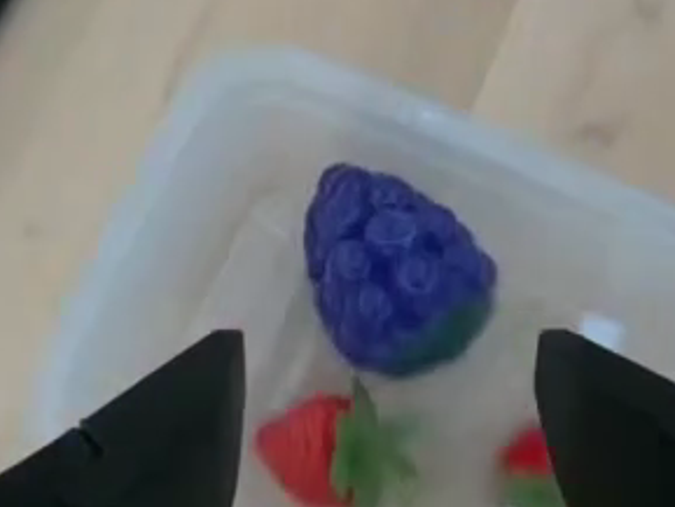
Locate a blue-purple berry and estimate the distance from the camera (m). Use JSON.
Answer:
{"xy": [393, 267], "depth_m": 0.189}

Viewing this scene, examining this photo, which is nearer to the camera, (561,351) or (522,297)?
(561,351)

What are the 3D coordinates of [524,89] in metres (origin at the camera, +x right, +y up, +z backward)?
(0.062, 0.055, -0.251)

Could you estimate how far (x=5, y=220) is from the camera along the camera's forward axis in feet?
0.785

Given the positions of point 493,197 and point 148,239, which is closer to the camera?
point 148,239

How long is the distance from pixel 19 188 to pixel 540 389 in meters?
0.192

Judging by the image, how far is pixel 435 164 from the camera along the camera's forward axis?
240 millimetres

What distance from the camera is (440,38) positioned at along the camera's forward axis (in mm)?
254

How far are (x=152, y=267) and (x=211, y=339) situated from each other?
14.2cm

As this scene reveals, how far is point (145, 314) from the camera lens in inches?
9.22

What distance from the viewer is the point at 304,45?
25.3 centimetres

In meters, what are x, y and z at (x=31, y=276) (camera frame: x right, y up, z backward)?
(-0.096, -0.007, -0.236)

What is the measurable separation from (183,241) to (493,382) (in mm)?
106

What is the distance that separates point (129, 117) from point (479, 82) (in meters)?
0.117

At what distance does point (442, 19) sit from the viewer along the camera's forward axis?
0.256 m

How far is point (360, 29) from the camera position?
0.255 m

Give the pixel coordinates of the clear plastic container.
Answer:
(159, 206)

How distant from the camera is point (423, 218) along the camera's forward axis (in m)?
0.194

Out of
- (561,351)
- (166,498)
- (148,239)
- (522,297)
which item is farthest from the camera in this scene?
(522,297)
